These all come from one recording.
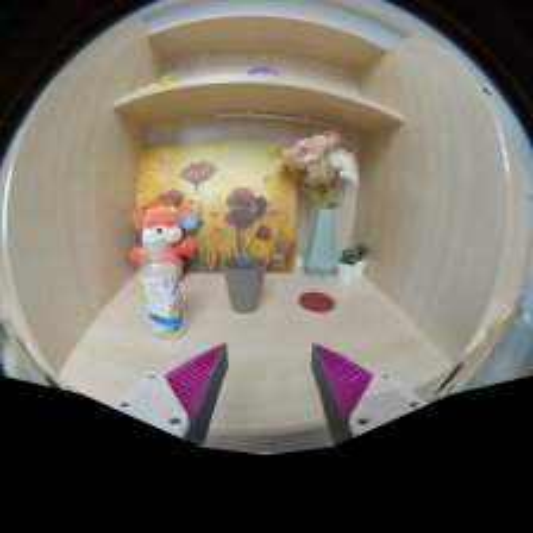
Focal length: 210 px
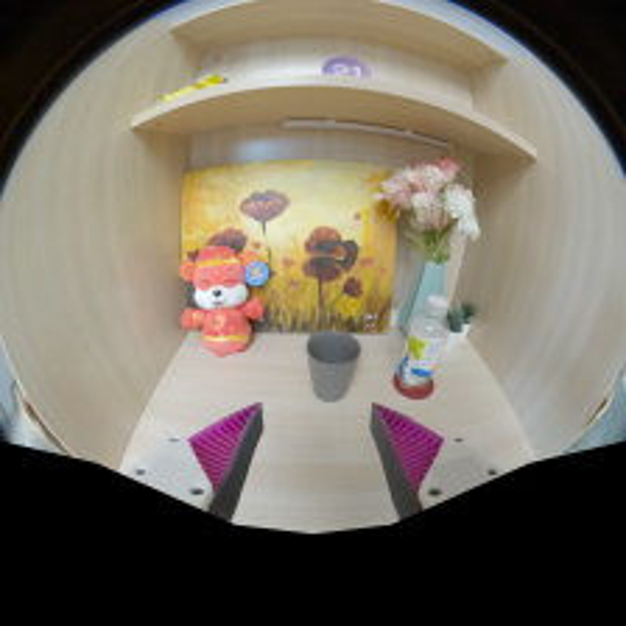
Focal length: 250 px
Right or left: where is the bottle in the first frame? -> Left
